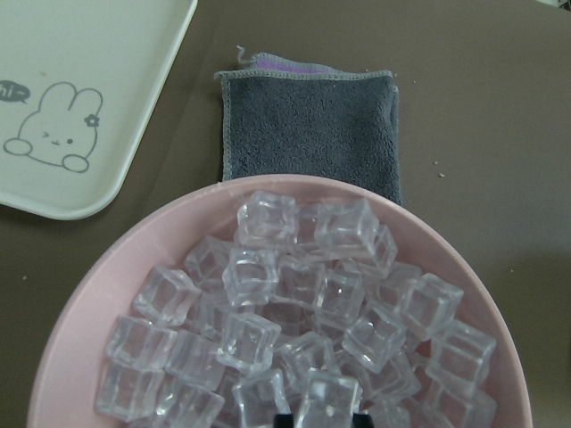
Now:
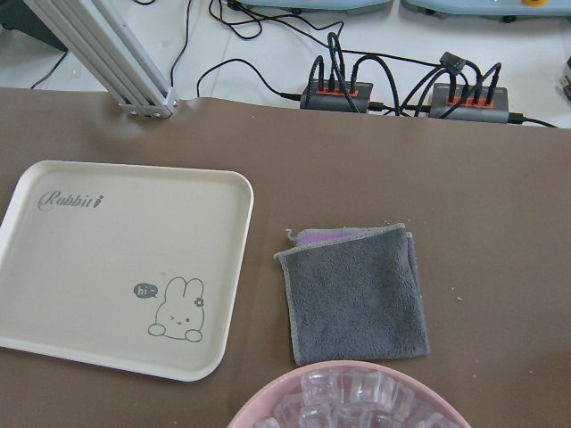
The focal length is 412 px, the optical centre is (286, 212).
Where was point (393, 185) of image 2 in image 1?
[383, 29]
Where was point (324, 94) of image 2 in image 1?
out of view
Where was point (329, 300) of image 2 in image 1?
[281, 147]
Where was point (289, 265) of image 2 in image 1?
[233, 94]
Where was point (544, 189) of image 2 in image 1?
[553, 73]
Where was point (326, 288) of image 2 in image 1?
[279, 131]
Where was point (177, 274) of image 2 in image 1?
[65, 78]
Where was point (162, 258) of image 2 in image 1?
[46, 53]
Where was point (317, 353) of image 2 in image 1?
hidden
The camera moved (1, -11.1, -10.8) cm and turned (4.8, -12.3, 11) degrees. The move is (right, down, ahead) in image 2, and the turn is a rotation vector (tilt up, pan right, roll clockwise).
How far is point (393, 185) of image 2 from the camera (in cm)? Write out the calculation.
Same point in image 1: (383, 29)
Lens distortion: small
Without the rotation = (383, 29) rotated by (-4.8, 12.3, -11) degrees = (441, 34)
Shift in y = 34 - 185 = -151 px
Pixels from centre = 34 - 212 = -178 px
Depth = (focal length · move down - pixels from centre · move ahead) / shift = (412 · (-11.1) - (-178) · (-10.8)) / (-151) = (-4573.2 - 1922.4) / (-151) = -6495.6 / (-151) = 43.0 cm
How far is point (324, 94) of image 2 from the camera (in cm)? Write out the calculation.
Same point in image 1: out of view, so can't triangulate
Depth ≈ 57.1 cm
